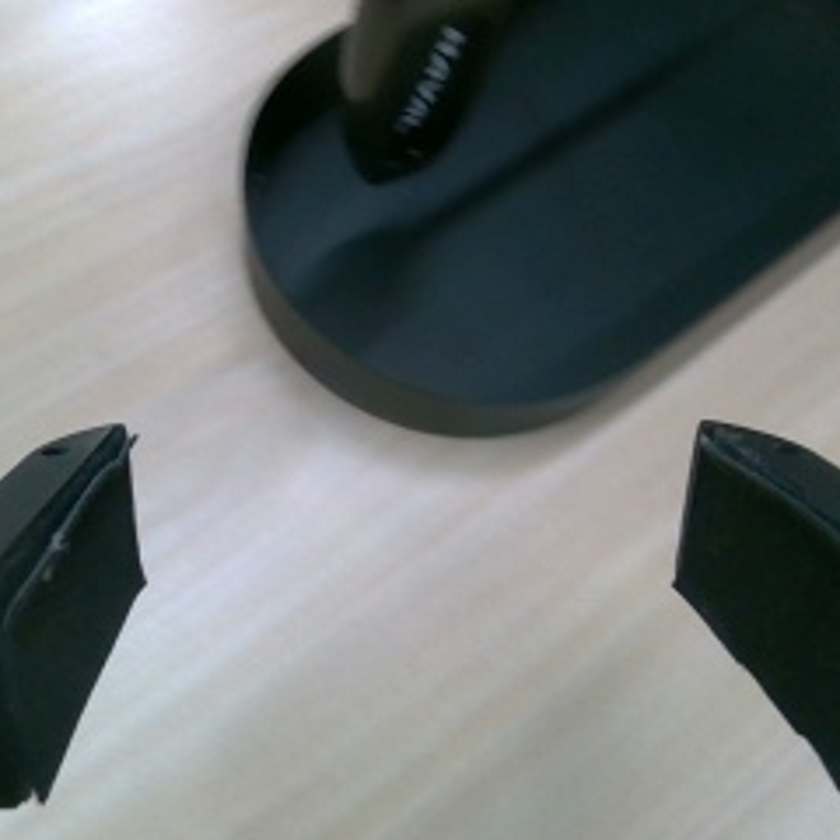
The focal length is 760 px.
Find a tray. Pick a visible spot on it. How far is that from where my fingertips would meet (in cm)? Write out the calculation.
Where the fingertips would meet: pixel (401, 470), depth: about 11.4 cm
Tray: pixel (575, 246), depth: about 27.0 cm
Ahead = object depth - fingertip depth = 27.0 - 11.4 = 15.6 cm
Right of the fingertips: about 7.5 cm
Down from the fingertips: about -6.9 cm
Distance = sqrt(ahead^2 + right^2 + down^2) = sqrt(15.6^2 + 7.5^2 + (-6.9)^2) = 18.6 cm
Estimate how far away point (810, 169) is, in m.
0.29
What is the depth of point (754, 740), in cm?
21.2
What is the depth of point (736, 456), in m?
0.09
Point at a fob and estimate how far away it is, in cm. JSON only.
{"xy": [407, 89], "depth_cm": 19.8}
